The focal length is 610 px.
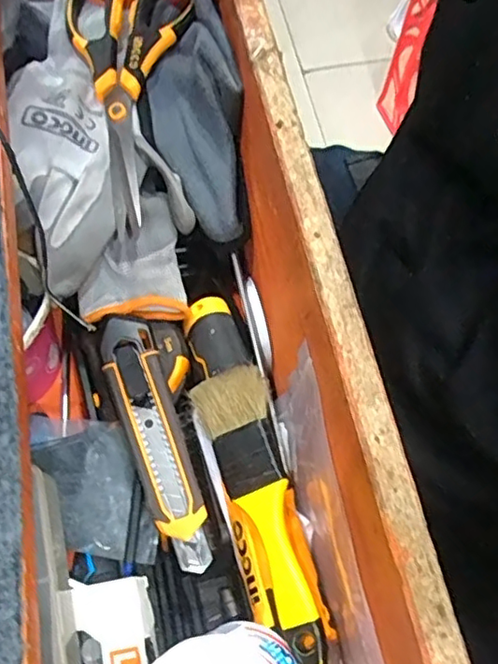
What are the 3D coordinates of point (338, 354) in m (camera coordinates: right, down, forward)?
(0.040, 0.011, 0.278)

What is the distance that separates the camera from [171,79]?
43.7 cm

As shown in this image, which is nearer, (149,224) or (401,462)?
(401,462)

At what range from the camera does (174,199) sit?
1.364 ft

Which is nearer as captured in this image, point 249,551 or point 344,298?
point 344,298

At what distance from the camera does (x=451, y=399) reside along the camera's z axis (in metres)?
0.316

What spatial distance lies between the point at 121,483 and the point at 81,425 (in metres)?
0.052

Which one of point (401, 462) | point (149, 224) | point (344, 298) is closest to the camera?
point (401, 462)

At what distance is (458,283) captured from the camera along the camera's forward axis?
0.308 meters

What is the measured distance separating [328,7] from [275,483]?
146.2 cm

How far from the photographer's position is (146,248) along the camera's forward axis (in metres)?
0.416

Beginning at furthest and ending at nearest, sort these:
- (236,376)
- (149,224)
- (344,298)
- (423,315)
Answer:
(149,224)
(236,376)
(423,315)
(344,298)

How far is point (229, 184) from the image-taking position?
0.416 meters

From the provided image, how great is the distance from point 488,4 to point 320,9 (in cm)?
138.1

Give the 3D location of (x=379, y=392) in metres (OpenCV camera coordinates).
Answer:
(0.058, 0.027, 0.269)

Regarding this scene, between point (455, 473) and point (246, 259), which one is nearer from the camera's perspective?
point (455, 473)

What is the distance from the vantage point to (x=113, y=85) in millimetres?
427

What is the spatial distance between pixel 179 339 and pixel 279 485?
0.139m

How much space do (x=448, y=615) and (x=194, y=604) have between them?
0.202 m

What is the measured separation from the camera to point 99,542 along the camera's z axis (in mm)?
368

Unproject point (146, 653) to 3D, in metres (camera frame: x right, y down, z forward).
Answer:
(-0.057, 0.178, 0.314)

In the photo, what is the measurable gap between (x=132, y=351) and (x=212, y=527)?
12.5 cm

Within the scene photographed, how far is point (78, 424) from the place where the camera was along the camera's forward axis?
40.5cm
